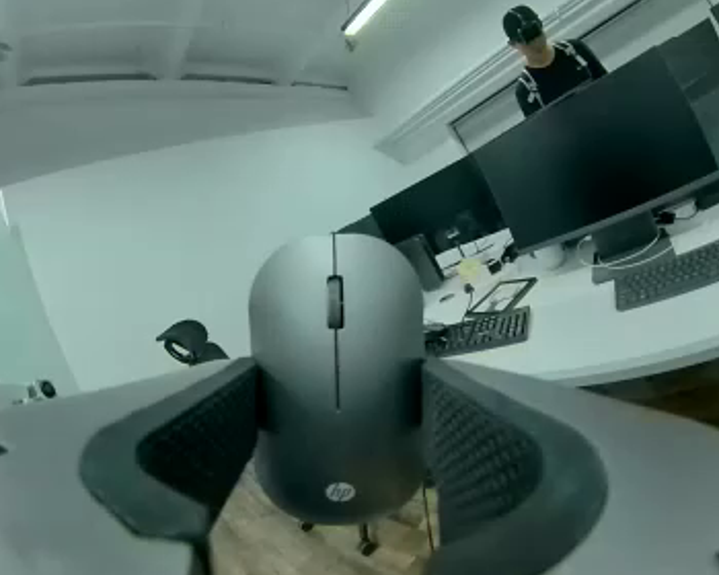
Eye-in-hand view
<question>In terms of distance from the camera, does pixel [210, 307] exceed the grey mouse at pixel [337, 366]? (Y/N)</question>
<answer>Y</answer>
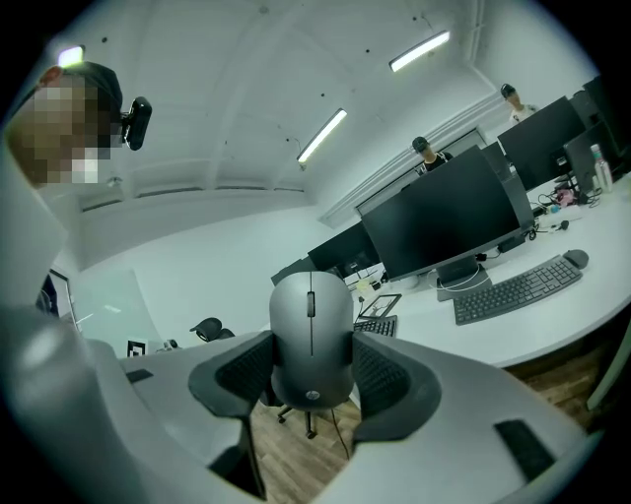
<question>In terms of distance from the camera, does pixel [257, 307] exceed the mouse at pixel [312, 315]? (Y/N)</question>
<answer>Y</answer>
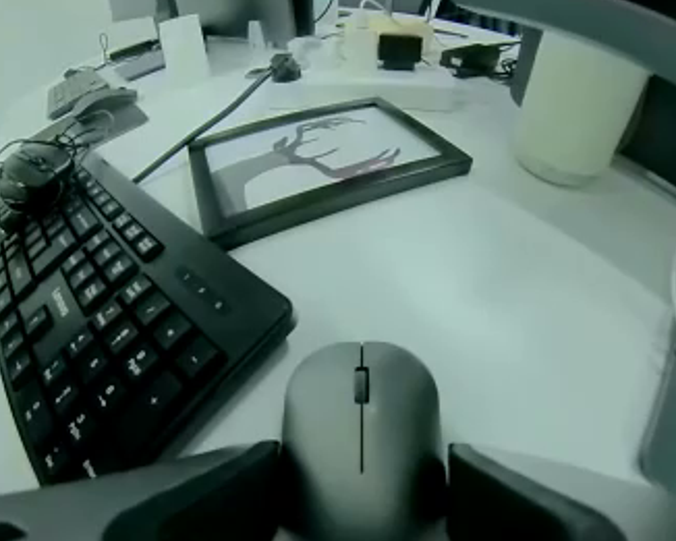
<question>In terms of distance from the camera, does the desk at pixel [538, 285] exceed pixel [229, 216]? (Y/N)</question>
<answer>N</answer>
